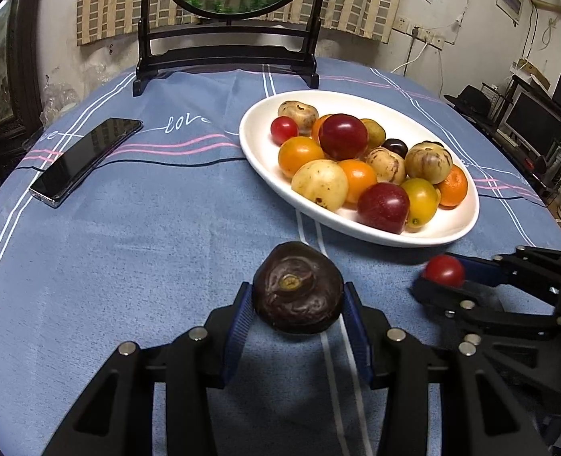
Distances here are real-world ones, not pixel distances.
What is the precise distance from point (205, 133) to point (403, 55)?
4.063 ft

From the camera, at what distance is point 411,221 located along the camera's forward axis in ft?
0.56

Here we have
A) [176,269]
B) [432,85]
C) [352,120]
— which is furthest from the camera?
[432,85]

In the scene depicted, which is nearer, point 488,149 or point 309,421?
point 309,421

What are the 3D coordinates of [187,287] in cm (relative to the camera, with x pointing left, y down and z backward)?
(5.7, 3.6, -13.9)

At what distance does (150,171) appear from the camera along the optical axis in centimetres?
20.3

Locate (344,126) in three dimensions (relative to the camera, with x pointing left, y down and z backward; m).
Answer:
(-0.048, -0.078, -0.173)

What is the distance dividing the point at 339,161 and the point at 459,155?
0.27 metres

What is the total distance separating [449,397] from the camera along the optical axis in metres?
0.05

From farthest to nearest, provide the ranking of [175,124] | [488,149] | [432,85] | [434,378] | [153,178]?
1. [432,85]
2. [488,149]
3. [175,124]
4. [153,178]
5. [434,378]

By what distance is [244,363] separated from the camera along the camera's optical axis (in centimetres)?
11.6

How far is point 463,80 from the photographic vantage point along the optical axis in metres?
0.96

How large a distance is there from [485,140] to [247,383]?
0.64m

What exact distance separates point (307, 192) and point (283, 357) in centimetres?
10.1

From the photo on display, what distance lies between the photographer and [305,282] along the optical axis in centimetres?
11.2

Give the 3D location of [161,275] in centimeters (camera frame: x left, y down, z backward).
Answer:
(7.6, 3.0, -14.2)

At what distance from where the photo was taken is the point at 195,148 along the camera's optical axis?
0.23 m

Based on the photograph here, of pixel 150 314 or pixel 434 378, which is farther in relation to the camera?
pixel 150 314

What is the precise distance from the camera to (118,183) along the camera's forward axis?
0.19 meters

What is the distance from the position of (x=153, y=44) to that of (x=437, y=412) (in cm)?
134.9

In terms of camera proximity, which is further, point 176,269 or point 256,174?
point 256,174

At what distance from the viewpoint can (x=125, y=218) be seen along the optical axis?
16.6 cm

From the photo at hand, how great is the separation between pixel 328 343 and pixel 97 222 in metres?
0.19
